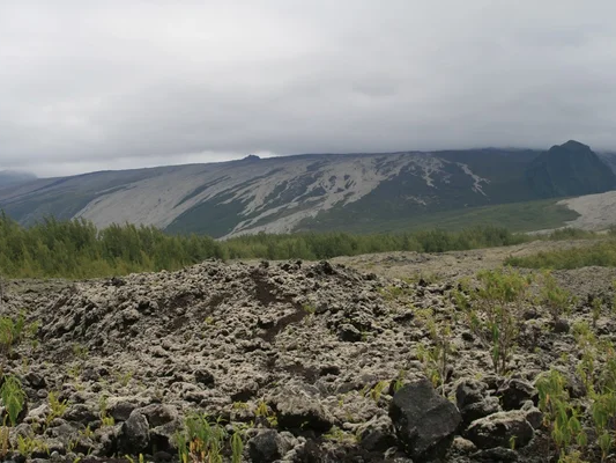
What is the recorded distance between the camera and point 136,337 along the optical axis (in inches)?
368

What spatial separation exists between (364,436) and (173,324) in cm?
555

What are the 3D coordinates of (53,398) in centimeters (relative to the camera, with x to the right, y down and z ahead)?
(-274, 180, 577)

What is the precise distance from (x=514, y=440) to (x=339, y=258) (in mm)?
26982

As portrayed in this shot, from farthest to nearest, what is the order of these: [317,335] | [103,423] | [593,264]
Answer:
[593,264]
[317,335]
[103,423]

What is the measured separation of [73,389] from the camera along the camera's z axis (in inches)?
258

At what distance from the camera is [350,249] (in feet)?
128

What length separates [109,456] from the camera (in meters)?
4.94

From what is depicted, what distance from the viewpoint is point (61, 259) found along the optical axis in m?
22.5

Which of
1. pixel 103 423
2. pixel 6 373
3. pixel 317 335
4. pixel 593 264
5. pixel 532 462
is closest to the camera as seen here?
pixel 532 462

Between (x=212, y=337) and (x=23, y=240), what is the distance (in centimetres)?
1888

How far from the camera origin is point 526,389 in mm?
5569

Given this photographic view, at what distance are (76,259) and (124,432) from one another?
64.8 ft

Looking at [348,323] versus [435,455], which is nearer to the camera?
[435,455]

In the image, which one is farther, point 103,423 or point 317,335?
point 317,335

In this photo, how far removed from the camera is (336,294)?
35.9 ft

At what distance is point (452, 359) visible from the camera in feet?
24.8

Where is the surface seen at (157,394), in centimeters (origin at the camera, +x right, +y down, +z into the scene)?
(-177, 191, 628)

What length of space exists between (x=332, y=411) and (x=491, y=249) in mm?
32710

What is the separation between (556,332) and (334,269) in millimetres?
5224

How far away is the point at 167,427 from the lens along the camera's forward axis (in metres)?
5.09

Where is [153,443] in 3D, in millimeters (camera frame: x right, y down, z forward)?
(-1436, 1968, 4957)

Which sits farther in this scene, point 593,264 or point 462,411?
point 593,264
